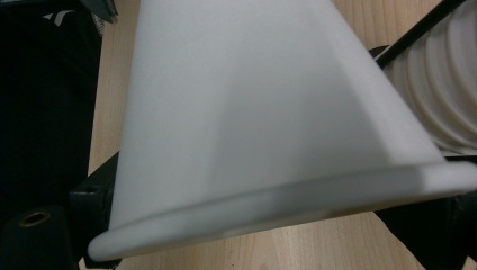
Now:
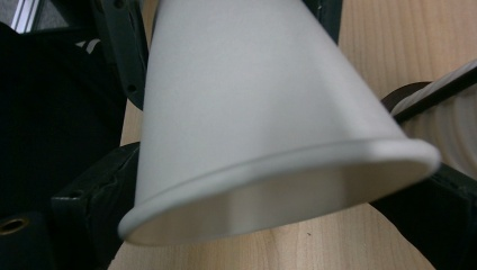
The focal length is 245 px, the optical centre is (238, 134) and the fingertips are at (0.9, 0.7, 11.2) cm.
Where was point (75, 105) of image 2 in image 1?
[47, 76]
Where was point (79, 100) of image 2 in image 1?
[50, 72]
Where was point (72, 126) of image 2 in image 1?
[44, 97]
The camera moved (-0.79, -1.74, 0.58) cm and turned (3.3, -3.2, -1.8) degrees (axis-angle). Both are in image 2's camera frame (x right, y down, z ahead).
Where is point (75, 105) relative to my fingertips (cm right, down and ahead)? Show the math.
Match in image 1: (47, 76)
Lens distortion: small
With the camera's turn undone = (47, 76) rotated by (-3.3, 3.2, 1.8) degrees = (72, 87)
Shift in y = 87 − 105 = -18 px
Pixels from centre = 87 − 134 = -47 px
Depth = (focal length × move down − pixels from centre × move ahead) ÷ shift = (245 × (-1.74) − (-47) × 0.58) ÷ (-18) = (-426.3 − (-27.26)) ÷ (-18) = -399.04 ÷ (-18) = 22.2 cm
Right of the camera = (x − centre x) × depth ÷ focal length = (75 − 238) × 22.2 ÷ 245 = -14.8 cm
Down from the camera = (y − centre y) × depth ÷ focal length = (105 − 134) × 22.2 ÷ 245 = -2.6 cm
From the fingertips = (right, down, depth) − fingertips = (-14.8, -2.6, 22.2) − (0.9, 0.7, 11.2) = (-15.7, -3.3, 11.0) cm
Between the fingers? no
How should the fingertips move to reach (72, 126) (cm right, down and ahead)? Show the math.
Match in image 1: (44, 97)
Lens distortion: small
With the camera's turn undone = (44, 97) rotated by (-3.3, 3.2, 1.8) degrees = (68, 107)
Shift in y = 107 − 126 = -19 px
Pixels from centre = 107 − 134 = -27 px
Depth = (focal length × move down − pixels from centre × move ahead) ÷ shift = (245 × (-1.74) − (-27) × 0.58) ÷ (-19) = (-426.3 − (-15.66)) ÷ (-19) = -410.64 ÷ (-19) = 21.6 cm
Right of the camera = (x − centre x) × depth ÷ focal length = (72 − 238) × 21.6 ÷ 245 = -14.6 cm
Down from the camera = (y − centre y) × depth ÷ focal length = (126 − 134) × 21.6 ÷ 245 = -0.7 cm
From the fingertips = (right, down, depth) − fingertips = (-14.6, -0.7, 21.6) − (0.9, 0.7, 11.2) = (-15.5, -1.4, 10.4) cm
Between the fingers? no
